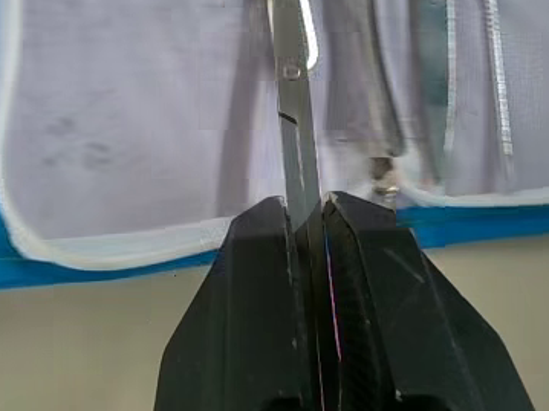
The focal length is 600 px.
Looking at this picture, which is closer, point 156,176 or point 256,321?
point 256,321

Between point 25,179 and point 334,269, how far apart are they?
72 mm

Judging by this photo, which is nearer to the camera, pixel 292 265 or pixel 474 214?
pixel 292 265

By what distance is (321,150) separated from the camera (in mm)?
132

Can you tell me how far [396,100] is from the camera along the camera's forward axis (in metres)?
0.135

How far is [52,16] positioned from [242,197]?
0.196 ft

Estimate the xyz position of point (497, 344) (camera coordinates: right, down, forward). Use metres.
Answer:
(0.024, 0.015, 0.066)

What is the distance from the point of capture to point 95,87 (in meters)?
0.130

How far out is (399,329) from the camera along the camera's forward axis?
6.5 centimetres

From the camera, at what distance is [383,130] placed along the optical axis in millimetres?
134

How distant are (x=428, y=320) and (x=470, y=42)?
0.305 ft

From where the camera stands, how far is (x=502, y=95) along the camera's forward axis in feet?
0.454

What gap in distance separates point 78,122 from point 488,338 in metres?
0.095

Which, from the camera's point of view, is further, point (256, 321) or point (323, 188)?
point (323, 188)

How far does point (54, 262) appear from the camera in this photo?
113 mm

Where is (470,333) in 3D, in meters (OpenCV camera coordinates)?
(0.021, 0.014, 0.067)

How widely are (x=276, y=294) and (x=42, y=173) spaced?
0.076m

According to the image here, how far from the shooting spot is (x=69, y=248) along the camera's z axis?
11.3 cm

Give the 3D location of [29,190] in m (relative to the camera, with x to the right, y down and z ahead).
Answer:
(-0.051, -0.003, 0.122)

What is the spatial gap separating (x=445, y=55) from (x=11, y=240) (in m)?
0.102

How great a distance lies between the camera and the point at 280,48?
12.6 centimetres
